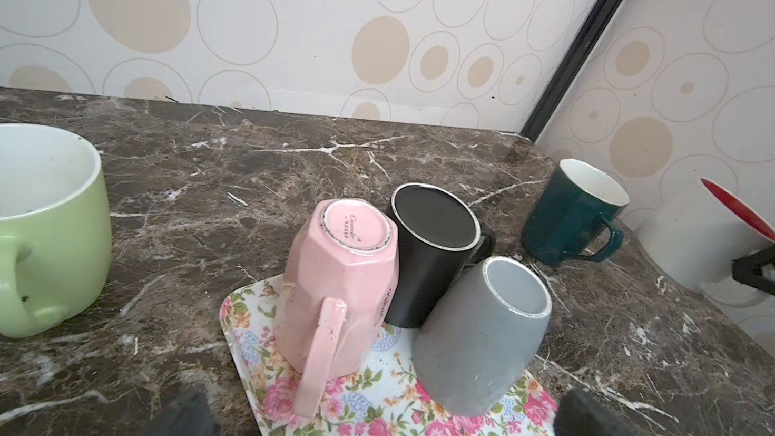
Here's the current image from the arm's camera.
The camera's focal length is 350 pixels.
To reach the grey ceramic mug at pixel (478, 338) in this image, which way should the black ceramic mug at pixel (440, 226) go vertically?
down
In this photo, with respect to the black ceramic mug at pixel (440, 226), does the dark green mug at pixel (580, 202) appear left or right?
right
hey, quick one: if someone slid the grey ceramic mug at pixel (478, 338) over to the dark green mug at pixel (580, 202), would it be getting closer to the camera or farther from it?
farther
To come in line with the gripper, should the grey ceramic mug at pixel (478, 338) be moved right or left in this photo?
left
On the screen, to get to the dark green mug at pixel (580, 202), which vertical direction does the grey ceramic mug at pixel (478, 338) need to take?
up
